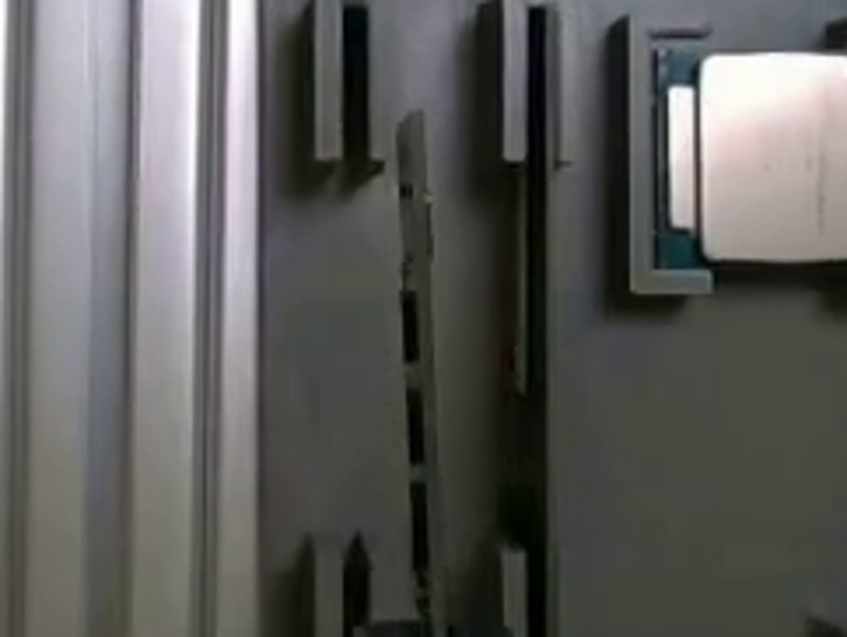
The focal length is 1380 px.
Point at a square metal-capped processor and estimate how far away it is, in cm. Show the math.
Location: (792, 117)
Edges: (789, 54), (789, 260)
Span in the image = 260 − 54 = 206 px
Real span ≈ 4.2 cm
Distance = focal length × real span / span in the image = 1380 × 4.2 / 206 = 28.1 cm
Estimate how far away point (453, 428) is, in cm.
28.5
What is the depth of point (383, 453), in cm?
28.3
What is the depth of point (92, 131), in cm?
28.9
